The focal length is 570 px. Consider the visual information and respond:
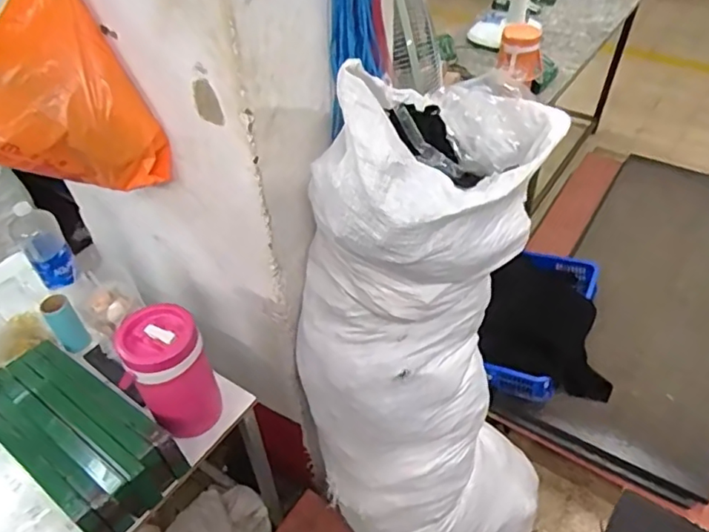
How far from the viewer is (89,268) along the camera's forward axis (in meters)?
1.142

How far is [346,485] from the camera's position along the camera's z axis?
1288 mm

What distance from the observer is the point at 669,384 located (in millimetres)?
1791

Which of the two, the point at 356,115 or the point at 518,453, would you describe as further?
the point at 518,453

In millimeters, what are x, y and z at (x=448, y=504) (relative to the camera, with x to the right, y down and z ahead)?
(214, 545, 1284)

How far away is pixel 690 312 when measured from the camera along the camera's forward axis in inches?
80.20

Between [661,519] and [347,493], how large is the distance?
30.64 inches

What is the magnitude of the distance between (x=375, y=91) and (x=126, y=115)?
41.7cm

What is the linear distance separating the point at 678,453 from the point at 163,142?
1605 millimetres

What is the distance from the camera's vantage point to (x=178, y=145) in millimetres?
1031

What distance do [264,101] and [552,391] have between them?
1.293 m

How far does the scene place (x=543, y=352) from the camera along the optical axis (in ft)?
5.834

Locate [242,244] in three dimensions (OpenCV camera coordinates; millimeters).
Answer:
(-226, -42, 1143)

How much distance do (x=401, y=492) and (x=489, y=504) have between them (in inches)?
14.72

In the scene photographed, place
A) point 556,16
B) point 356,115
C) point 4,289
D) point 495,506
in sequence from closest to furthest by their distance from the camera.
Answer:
1. point 356,115
2. point 4,289
3. point 495,506
4. point 556,16

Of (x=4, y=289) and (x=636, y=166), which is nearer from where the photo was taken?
(x=4, y=289)

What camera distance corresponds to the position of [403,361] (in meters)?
1.092

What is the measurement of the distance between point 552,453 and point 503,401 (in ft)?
0.763

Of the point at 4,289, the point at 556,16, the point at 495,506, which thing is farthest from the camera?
the point at 556,16

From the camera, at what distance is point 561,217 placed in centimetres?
261.3

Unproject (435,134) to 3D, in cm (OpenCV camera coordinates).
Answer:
(13.1, -21.2, 93.9)

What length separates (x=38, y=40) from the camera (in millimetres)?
884

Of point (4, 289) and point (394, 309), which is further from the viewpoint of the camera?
point (4, 289)
